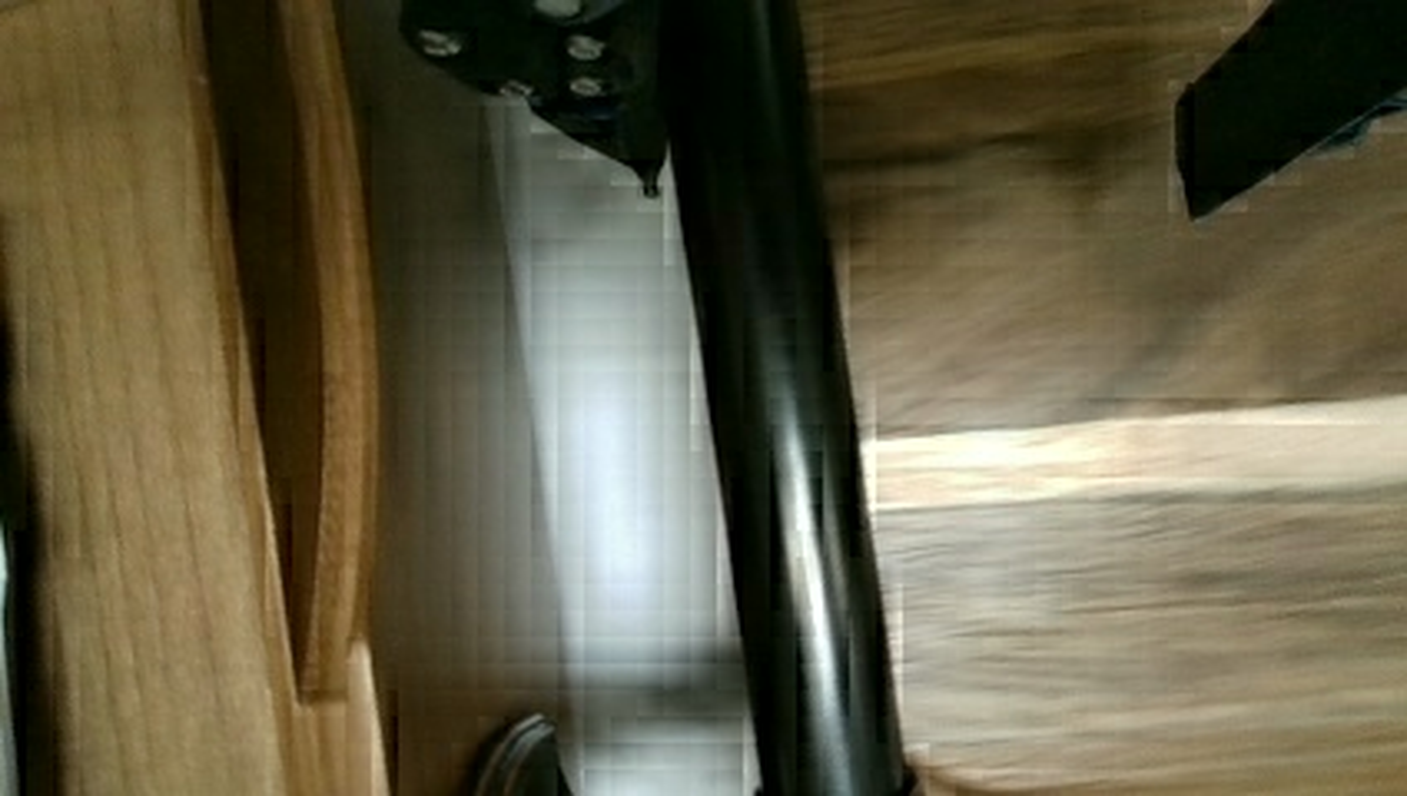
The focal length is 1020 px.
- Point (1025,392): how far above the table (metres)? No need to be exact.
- about 0.00 m
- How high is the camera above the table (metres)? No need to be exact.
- about 0.21 m
